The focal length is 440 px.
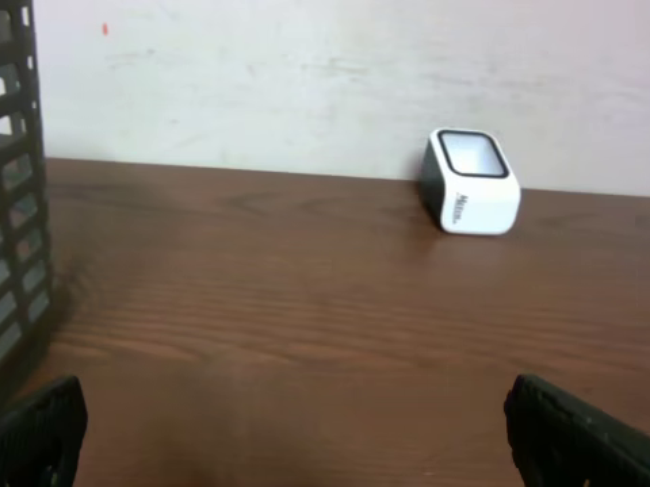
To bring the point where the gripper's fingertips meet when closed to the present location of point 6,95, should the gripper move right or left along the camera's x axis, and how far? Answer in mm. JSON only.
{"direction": "left", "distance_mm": 145}

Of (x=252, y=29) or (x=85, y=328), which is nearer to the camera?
(x=85, y=328)

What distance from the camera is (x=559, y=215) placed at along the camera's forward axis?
58.9 cm

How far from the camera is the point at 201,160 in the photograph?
1.898ft

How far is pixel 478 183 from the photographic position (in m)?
0.489

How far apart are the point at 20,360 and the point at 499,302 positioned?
0.389 metres

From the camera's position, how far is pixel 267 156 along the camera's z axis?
0.585 metres

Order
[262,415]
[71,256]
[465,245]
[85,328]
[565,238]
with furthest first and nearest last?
1. [565,238]
2. [465,245]
3. [71,256]
4. [85,328]
5. [262,415]

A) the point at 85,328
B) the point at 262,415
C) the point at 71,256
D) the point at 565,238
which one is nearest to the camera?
the point at 262,415

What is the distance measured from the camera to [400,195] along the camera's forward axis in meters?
0.587

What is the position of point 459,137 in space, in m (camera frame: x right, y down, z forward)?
(0.160, -0.127, 0.540)

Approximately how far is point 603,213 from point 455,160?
9.85 inches

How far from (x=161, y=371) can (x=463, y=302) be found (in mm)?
263

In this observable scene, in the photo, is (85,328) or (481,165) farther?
(481,165)

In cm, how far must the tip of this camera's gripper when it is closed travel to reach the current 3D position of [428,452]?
21.3

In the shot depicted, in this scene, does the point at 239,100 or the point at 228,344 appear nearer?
the point at 228,344

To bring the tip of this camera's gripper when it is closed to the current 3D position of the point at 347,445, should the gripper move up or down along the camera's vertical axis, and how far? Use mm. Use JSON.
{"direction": "down", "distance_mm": 90}

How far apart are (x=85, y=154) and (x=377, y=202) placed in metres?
0.388

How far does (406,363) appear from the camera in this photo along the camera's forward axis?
1.095 ft

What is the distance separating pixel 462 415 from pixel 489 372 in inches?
2.01

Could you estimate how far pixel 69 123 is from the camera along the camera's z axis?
536mm

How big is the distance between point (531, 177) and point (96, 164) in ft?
1.979

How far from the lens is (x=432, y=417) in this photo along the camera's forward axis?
11.64 inches

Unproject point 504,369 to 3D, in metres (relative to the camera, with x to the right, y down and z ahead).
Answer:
(0.134, 0.095, 0.340)

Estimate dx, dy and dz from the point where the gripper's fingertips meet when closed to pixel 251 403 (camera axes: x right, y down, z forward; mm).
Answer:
(-40, 71, 190)

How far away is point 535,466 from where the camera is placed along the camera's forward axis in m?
0.085

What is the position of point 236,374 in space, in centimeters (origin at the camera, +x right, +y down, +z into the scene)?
(-6.2, 9.1, 30.3)
